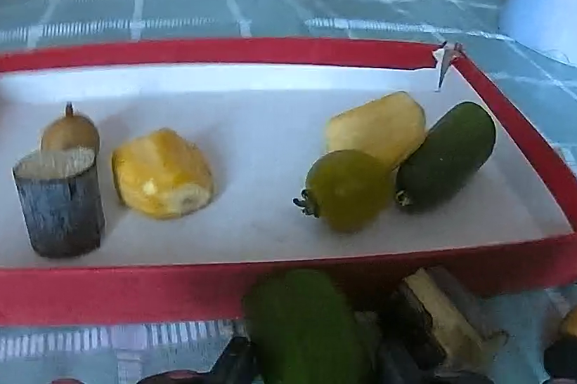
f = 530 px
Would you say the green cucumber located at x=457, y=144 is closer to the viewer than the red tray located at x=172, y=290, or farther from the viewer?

farther

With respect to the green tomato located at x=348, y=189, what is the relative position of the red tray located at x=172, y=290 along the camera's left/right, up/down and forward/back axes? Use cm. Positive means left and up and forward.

6.0, -3.6, -4.9

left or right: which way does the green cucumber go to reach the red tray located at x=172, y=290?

left

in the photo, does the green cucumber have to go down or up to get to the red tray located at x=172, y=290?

down

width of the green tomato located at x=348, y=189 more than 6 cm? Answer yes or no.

No.

